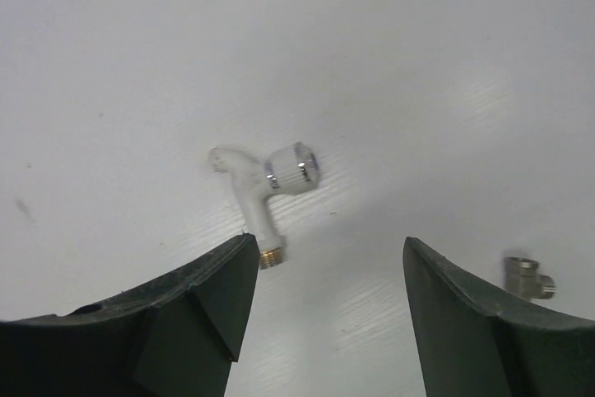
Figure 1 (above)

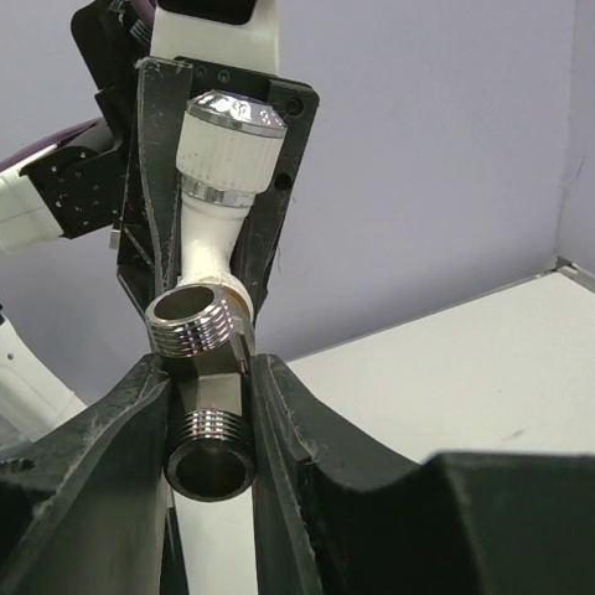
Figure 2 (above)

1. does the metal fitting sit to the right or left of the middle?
left
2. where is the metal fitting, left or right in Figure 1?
right
